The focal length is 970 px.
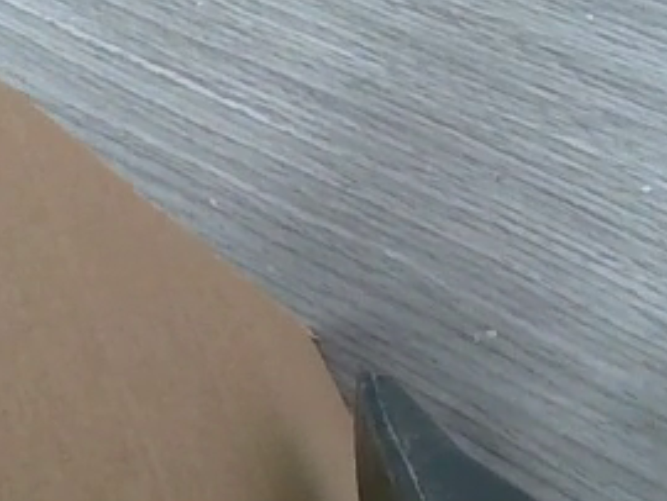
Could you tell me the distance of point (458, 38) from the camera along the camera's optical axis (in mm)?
229

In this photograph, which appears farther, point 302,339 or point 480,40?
point 480,40

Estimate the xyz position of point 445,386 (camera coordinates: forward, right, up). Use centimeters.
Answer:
(20.9, 2.4, -2.9)

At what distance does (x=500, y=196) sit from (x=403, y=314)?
3.4 centimetres

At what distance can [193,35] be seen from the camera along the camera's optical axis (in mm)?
248

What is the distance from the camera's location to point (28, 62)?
25.9cm

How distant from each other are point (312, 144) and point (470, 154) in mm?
37

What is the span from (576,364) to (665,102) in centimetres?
6.0

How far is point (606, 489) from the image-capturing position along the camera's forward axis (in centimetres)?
19.5

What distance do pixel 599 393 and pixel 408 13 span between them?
0.10m

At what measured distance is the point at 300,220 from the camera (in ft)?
0.74

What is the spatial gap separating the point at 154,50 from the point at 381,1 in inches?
2.36

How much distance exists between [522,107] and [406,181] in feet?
0.10

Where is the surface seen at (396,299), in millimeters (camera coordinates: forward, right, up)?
(216, 14, -11)

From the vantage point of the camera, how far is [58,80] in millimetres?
255

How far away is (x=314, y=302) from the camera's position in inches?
8.68

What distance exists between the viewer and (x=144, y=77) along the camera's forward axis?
9.79 inches

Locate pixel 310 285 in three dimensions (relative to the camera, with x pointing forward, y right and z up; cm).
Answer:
(22.2, -0.6, -0.8)

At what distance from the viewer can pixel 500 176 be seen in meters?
0.22
